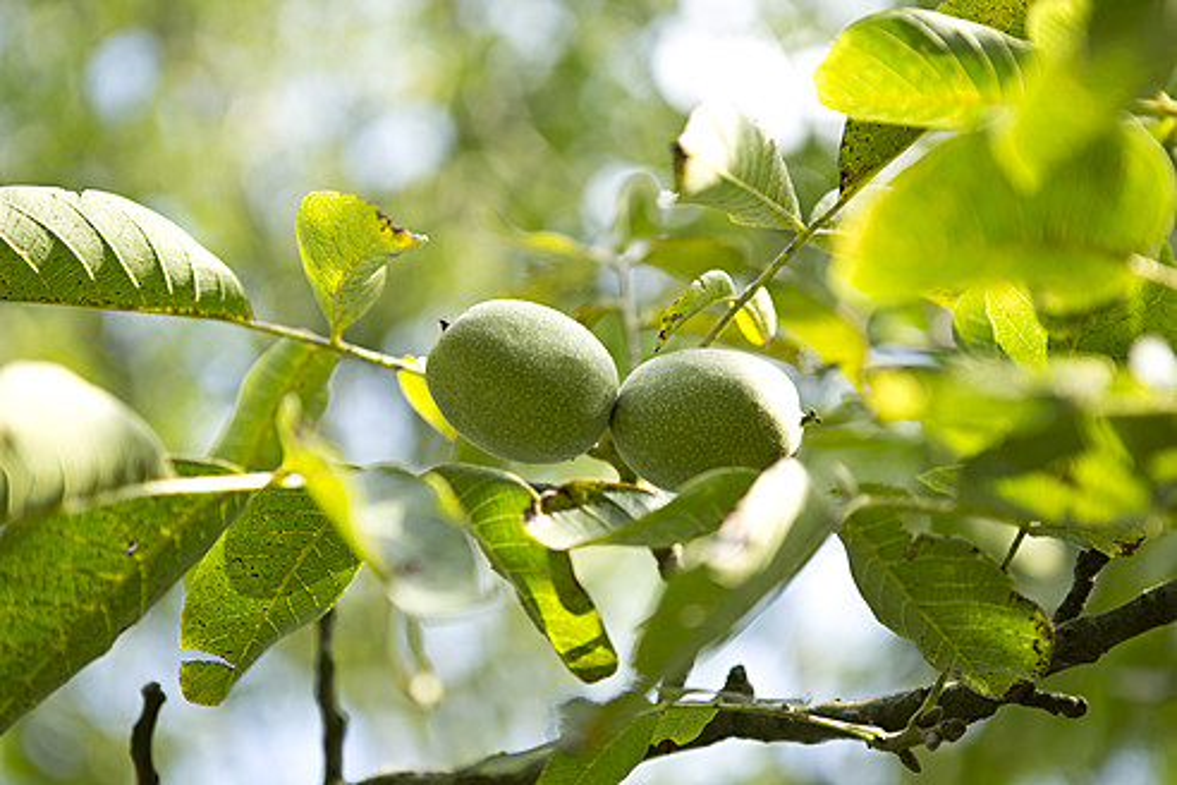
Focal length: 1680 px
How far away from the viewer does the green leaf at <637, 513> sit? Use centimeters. 40.7 cm.
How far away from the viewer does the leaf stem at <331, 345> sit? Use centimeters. 47.6 cm.
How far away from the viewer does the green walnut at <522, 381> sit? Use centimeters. 43.2 cm.
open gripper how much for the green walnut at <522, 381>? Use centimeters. 4.0 cm.
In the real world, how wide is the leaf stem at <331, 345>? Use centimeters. 0.2 cm.
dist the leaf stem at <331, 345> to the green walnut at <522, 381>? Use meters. 0.072 m.
